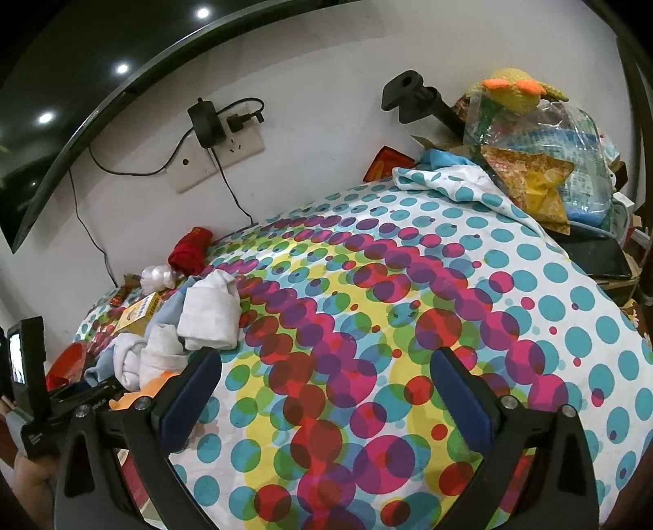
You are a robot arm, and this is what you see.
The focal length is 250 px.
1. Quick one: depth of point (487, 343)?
13.2 centimetres.
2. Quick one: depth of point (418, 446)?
10.3 centimetres.
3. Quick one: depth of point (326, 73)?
28.9 centimetres.
